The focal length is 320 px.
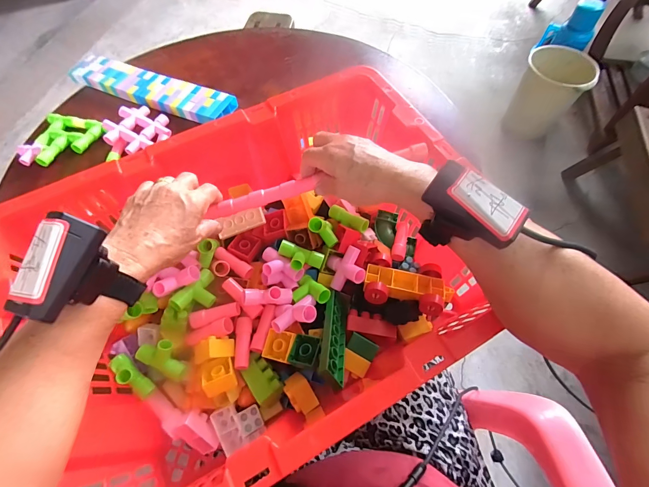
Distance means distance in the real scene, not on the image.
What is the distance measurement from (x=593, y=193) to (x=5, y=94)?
7.520ft

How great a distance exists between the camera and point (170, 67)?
2.258 feet

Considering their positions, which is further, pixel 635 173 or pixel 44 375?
pixel 635 173

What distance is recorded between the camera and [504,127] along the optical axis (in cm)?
123.6

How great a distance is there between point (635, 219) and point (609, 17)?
0.803 m

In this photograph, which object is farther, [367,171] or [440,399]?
[440,399]

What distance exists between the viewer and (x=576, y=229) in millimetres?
1046

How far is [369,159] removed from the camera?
0.303 meters

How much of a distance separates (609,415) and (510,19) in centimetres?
189.3

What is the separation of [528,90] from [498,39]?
0.505 m

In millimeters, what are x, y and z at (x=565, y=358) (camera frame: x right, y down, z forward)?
(177, 85, 239)

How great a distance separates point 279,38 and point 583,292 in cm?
76.3

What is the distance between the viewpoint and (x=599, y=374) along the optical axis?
0.221m

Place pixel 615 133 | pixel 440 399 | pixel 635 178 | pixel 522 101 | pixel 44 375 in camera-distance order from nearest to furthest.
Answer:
pixel 44 375
pixel 440 399
pixel 635 178
pixel 615 133
pixel 522 101

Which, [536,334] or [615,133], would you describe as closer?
[536,334]

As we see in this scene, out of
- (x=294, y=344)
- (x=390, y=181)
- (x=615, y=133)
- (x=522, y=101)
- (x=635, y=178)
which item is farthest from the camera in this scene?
(x=522, y=101)

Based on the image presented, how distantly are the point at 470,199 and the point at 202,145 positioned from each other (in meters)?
0.304

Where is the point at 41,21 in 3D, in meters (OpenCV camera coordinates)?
(-1.380, -1.082, 1.581)

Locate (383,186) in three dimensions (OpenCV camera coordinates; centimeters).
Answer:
(5.4, -5.2, 29.7)

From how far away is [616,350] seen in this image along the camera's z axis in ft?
0.702

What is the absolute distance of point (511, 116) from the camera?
120.3cm

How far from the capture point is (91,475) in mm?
310

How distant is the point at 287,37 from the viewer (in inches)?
28.83
